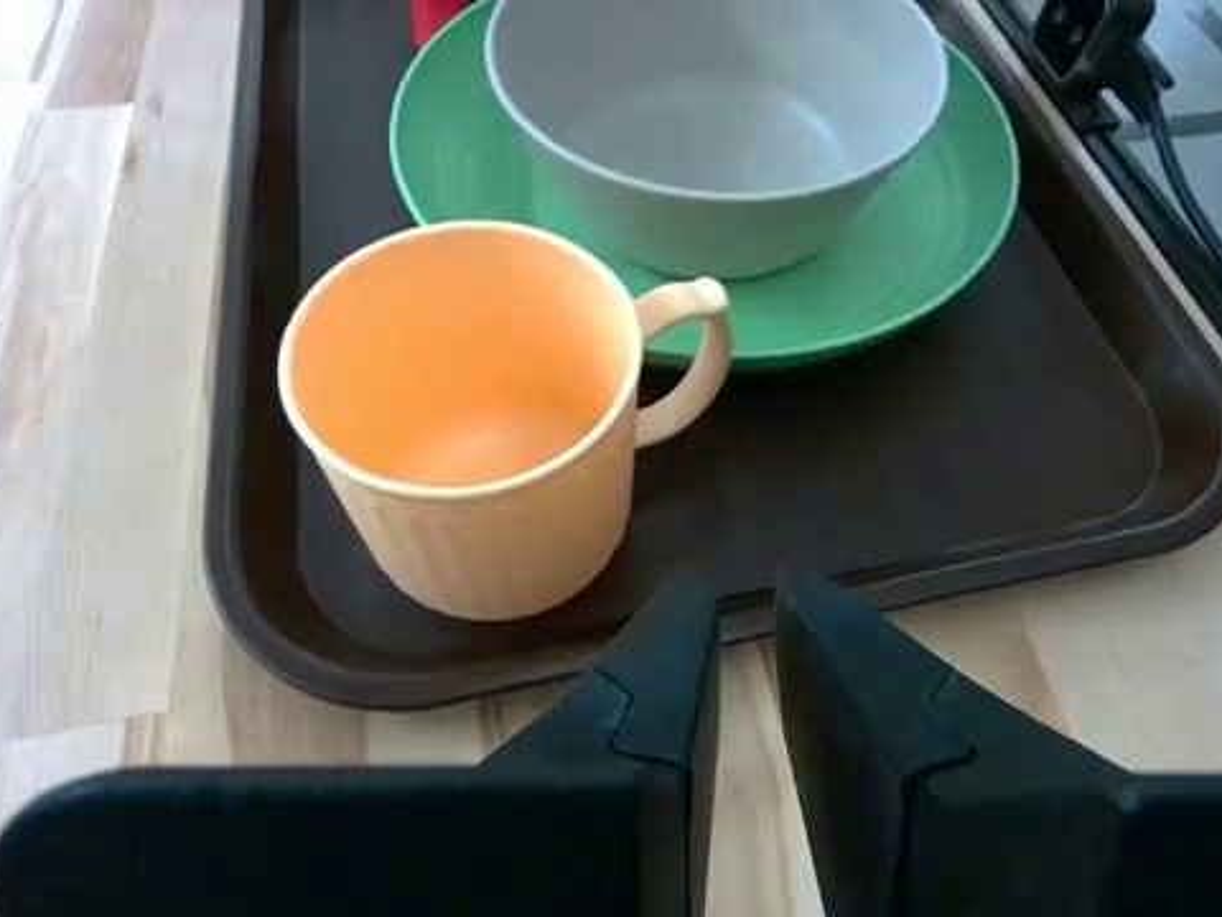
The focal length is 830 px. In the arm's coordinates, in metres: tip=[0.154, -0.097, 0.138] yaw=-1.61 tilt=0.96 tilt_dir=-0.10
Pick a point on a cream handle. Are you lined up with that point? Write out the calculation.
Cream handle: at (688, 301)
Where the gripper would land, going straight down: (675, 832)
Error right in the image: about -0.004 m
Error up in the image: about 0.118 m
Image right, in the arm's axes = (cos(yaw), sin(yaw)) = (cos(-1.61), sin(-1.61)) = (-0.039, -0.999)
Image up, in the arm's axes = (-sin(yaw), cos(yaw)) = (0.999, -0.039)
Move = error right * image right + error up * image up = -0.004 * (-0.039, -0.999) + 0.118 * (0.999, -0.039) = (0.118, -0.001) m
Goal = tip + move = (0.154, -0.097) + (0.118, -0.001) = (0.272, -0.098) m
Distance to move = sqrt(0.118^2 + (-0.001)^2) = 0.118 m
Lined up (within 0.02 m)? 0.118 >= 0.02, so no
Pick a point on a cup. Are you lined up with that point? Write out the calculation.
Cup: at (467, 332)
Where the gripper would land, going straight down: (675, 832)
Error right in the image: about -0.066 m
Error up in the image: about 0.122 m
Image right, in the arm's axes = (cos(yaw), sin(yaw)) = (cos(-1.61), sin(-1.61)) = (-0.039, -0.999)
Image up, in the arm's axes = (-sin(yaw), cos(yaw)) = (0.999, -0.039)
Move = error right * image right + error up * image up = -0.066 * (-0.039, -0.999) + 0.122 * (0.999, -0.039) = (0.124, 0.061) m
Goal = tip + move = (0.154, -0.097) + (0.124, 0.061) = (0.278, -0.036) m
Distance to move = sqrt(0.124^2 + 0.061^2) = 0.138 m
Lined up (within 0.02 m)? 0.138 >= 0.02, so no
